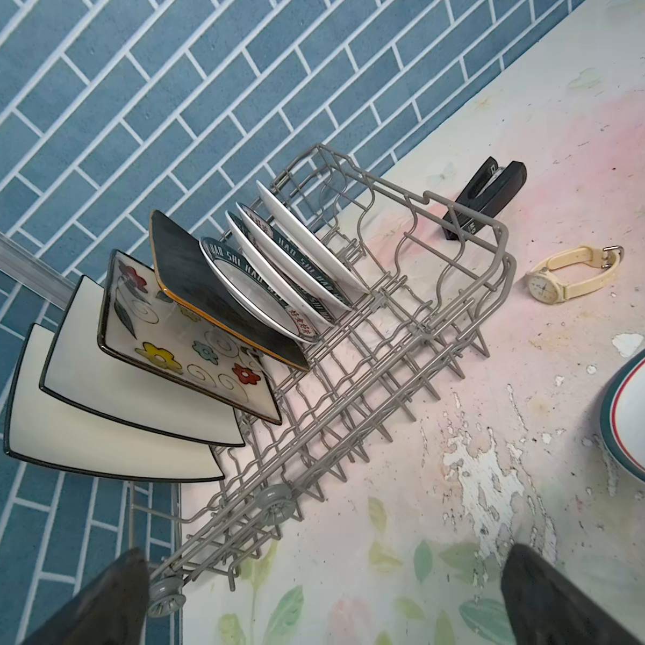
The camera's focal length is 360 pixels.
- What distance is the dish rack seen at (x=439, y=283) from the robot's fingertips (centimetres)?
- 35 centimetres
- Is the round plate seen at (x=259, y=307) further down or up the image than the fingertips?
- up
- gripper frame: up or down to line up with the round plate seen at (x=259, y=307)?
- down
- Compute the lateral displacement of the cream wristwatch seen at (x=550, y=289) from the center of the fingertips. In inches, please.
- right 8 inches
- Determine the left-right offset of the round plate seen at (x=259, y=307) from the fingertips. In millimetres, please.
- left 71 millimetres
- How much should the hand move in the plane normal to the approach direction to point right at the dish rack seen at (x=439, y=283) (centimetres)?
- right 13 centimetres and down 4 centimetres
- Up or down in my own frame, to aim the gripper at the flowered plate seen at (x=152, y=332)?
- down
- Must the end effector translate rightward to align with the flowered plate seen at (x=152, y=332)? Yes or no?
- no
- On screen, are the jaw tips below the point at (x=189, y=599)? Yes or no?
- no
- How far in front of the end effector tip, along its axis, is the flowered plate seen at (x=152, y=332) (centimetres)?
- 27 centimetres
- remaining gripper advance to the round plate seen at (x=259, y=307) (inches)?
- 12 inches
